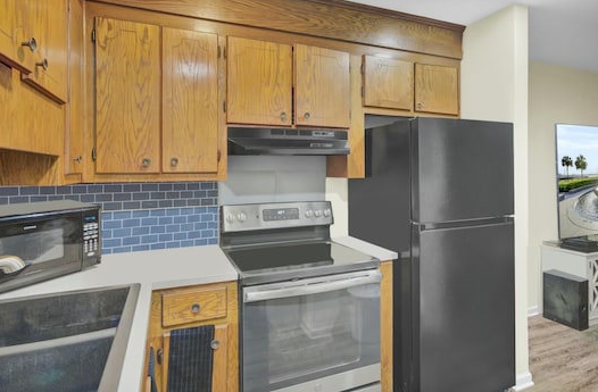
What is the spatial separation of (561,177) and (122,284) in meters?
3.87

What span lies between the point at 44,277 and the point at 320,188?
1573mm

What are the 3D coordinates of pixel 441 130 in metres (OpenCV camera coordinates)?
(0.77, -0.36, 1.90)

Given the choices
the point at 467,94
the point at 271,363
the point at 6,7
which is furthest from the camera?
the point at 467,94

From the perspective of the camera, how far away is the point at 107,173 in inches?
69.0

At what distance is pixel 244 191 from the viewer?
2263 mm

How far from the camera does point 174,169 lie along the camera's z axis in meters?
1.86

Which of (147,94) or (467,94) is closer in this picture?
(147,94)

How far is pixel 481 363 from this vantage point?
2068 millimetres

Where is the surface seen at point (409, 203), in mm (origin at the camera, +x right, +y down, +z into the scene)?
(606, 42, 1926)

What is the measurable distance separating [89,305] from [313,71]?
1.63m

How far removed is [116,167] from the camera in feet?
5.77

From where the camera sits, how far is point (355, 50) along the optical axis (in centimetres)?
224

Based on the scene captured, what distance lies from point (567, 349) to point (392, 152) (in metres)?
2.27

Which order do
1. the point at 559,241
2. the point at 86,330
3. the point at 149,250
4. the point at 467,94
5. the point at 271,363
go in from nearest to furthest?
the point at 86,330, the point at 271,363, the point at 149,250, the point at 467,94, the point at 559,241

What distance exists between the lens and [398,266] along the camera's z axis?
2.05 meters

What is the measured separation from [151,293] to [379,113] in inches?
66.9

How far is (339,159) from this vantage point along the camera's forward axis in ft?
7.61

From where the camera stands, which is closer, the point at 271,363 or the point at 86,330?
the point at 86,330

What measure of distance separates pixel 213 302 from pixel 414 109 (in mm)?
1772

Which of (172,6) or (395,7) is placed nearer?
(172,6)

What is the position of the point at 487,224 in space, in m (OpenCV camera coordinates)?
(1.10, 0.16, 2.05)

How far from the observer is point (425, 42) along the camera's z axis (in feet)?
7.90
